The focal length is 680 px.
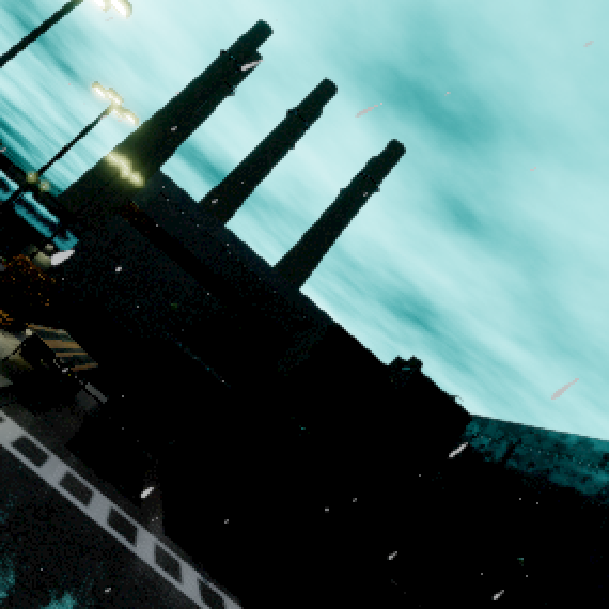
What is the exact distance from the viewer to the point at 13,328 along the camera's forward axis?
3253 centimetres

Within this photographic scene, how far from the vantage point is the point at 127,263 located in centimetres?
4072

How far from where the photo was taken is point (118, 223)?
40.5 m

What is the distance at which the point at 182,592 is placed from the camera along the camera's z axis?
17102 millimetres

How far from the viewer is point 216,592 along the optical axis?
1962cm

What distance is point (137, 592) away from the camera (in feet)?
48.1

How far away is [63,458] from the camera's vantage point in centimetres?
1995

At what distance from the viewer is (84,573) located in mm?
13352
